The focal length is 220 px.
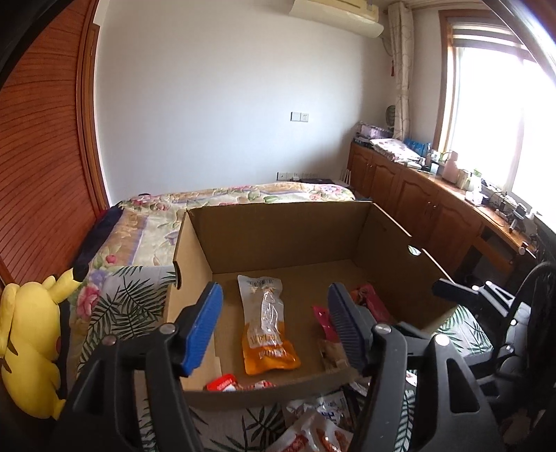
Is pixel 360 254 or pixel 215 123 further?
pixel 215 123

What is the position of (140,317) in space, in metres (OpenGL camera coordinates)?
(-0.203, -0.134, -0.247)

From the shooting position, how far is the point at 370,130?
1717 mm

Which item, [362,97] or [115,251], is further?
[362,97]

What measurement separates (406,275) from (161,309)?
1.186ft

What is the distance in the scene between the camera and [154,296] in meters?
0.285

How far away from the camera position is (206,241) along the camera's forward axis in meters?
0.307

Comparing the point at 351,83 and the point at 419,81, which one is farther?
the point at 351,83

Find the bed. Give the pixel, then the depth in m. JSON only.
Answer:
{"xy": [146, 223], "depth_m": 0.853}

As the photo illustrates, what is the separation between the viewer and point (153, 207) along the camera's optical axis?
0.985m

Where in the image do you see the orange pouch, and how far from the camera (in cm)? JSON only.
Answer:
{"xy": [266, 324], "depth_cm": 24.9}

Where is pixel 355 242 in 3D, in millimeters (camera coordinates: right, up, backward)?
(144, -30, -378)

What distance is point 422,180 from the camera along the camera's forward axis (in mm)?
1215

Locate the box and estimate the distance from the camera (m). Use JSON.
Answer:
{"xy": [278, 240], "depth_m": 0.337}

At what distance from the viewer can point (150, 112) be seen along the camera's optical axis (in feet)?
4.608

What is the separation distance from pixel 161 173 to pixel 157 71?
96.2cm

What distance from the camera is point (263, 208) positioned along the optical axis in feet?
0.992

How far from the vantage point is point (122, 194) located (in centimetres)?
170.9

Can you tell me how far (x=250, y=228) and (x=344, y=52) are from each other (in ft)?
6.965

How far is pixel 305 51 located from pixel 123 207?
1.860 meters
